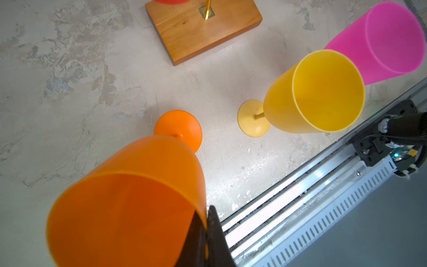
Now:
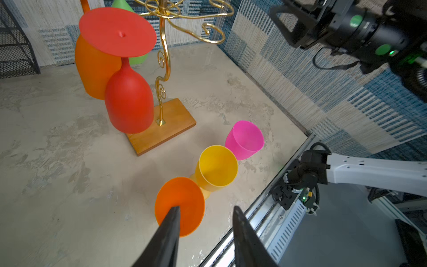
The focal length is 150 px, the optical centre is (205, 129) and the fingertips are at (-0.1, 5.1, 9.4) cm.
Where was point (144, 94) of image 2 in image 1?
out of view
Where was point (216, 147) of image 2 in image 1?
[330, 54]
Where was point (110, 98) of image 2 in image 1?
out of view
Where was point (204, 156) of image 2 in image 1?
[303, 70]
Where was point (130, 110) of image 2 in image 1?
out of view
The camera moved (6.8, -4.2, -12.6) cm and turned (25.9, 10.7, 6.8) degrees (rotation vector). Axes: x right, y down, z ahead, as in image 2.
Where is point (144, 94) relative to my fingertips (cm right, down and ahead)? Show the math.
Same point in image 1: out of view, so can't triangulate
Depth by eye ≈ 24.5 cm
Right of the camera ≈ -9.9 cm
Down from the camera ≈ -5.2 cm
From the fingertips = (right, down, depth) − fingertips = (-9.9, -5.2, 24.5) − (-0.1, 5.1, 9.4) = (-9.8, -10.3, 15.1) cm
Between the fingers? no
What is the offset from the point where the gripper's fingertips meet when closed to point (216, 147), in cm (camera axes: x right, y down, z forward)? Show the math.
Same point in image 1: (330, 54)
Lens distortion: small
Without the rotation = (330, 54) rotated by (-25.9, -10.7, -6.8) degrees = (274, 122)
Disparity in x = 274 − 216 = 58 px
Pixels from centre = 274 − 205 = 69 px
Depth = (focal length × move right − pixels from centre × move ahead) / disparity = (150 × 6.8 − 69 × (-12.6)) / 58 = (1020 − (-869.4)) / 58 = 1889.4 / 58 = 32.6 cm
Right of the camera ≈ 2.6 cm
Down from the camera ≈ 3.7 cm
From the fingertips = (right, down, depth) − fingertips = (2.6, 3.7, 32.6) − (-0.1, 5.1, 9.4) = (2.7, -1.4, 23.2) cm
Between the fingers? no
